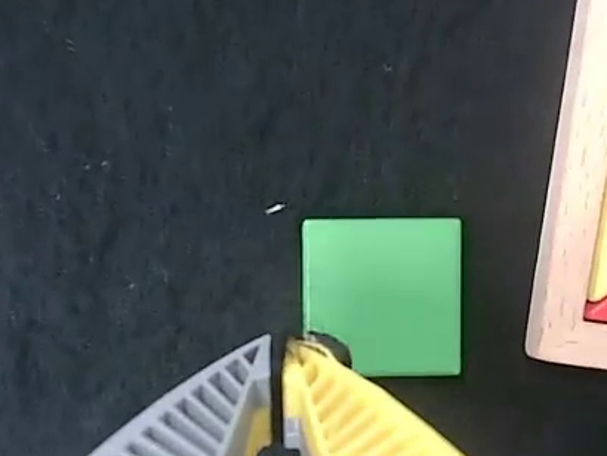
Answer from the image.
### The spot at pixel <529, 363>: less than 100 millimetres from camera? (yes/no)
No.

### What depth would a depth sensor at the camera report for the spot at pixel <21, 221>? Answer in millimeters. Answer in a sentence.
The camera is 160 millimetres from the spot at pixel <21, 221>.

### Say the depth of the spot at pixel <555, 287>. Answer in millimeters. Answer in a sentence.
Its depth is about 153 millimetres.

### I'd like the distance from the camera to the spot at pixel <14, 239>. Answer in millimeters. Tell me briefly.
160 millimetres from the camera.

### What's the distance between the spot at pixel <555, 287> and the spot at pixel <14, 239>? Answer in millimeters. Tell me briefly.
Roughly 126 millimetres.

